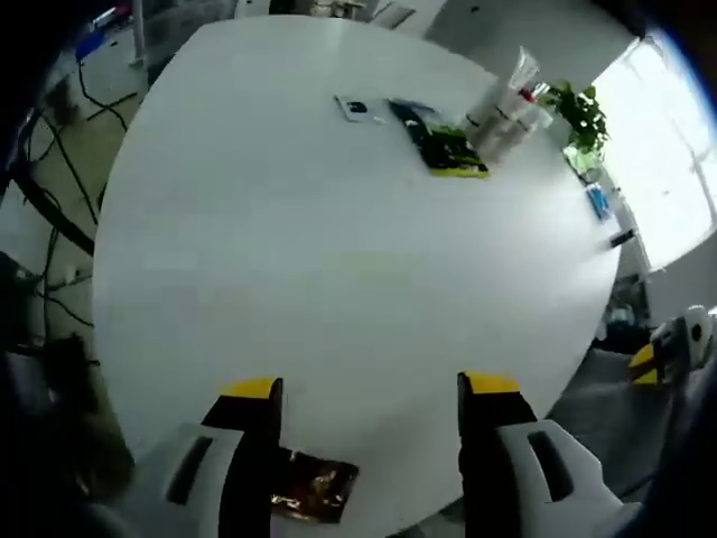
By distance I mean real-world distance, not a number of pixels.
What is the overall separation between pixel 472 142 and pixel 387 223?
219 mm

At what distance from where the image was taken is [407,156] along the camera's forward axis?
245 mm

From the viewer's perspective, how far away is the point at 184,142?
170 mm

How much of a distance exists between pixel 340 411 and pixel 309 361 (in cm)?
4.2

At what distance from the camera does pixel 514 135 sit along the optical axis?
262 millimetres

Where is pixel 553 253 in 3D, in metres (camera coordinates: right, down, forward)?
(0.307, -0.024, 0.290)

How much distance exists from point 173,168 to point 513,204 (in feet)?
1.383

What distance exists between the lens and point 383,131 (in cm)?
24.9

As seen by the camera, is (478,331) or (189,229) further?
(478,331)

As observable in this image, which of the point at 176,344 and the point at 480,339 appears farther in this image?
the point at 480,339

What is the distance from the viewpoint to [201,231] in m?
0.153

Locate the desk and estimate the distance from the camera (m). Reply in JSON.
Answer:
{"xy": [337, 247], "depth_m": 0.184}

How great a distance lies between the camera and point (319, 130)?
22.1cm

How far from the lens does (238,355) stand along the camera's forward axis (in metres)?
0.136

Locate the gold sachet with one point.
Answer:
(314, 492)

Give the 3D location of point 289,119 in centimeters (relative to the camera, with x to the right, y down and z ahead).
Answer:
(-8.1, -16.5, 21.6)

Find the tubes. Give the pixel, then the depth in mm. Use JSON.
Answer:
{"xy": [504, 107], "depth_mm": 217}

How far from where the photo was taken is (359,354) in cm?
16.2

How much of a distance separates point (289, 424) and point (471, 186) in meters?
0.308

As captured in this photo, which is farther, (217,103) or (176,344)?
(217,103)
